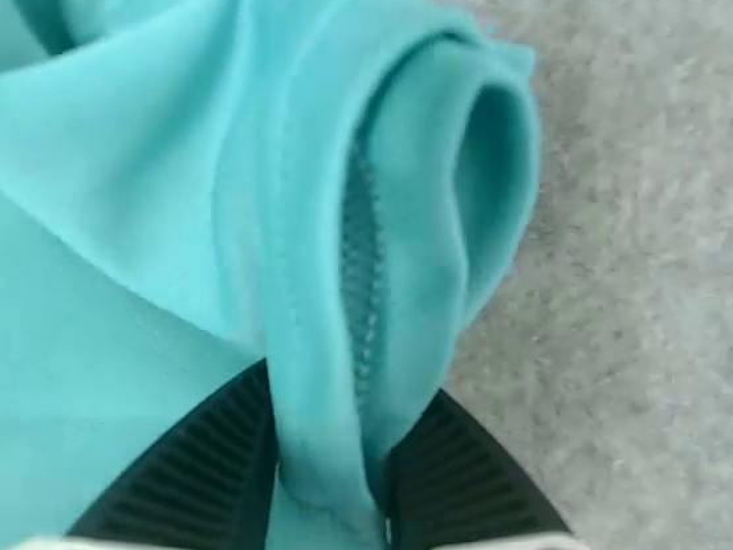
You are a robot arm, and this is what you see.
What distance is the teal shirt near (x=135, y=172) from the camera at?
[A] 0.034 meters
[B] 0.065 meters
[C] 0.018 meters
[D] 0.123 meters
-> D
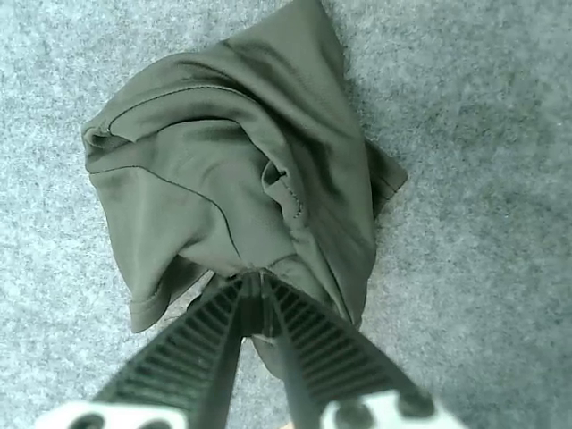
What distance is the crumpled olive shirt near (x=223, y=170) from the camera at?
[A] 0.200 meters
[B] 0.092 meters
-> A
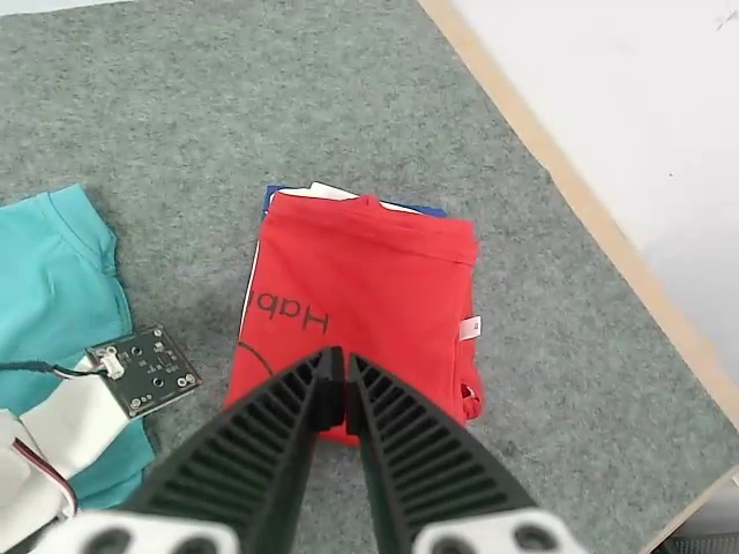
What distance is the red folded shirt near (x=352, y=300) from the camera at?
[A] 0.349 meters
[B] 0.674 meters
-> A
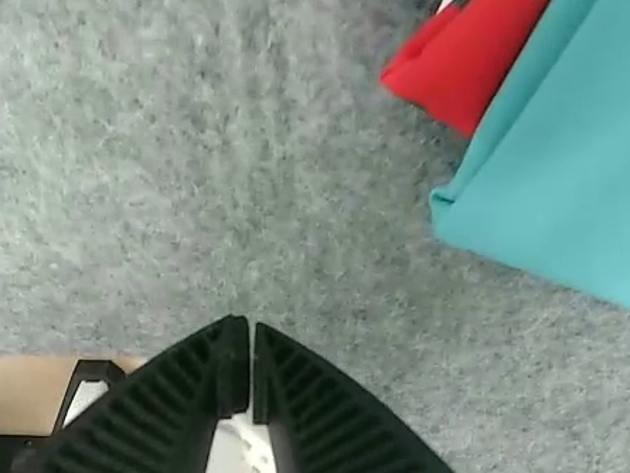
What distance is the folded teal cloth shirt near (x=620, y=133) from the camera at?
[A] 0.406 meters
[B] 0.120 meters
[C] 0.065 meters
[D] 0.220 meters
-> B
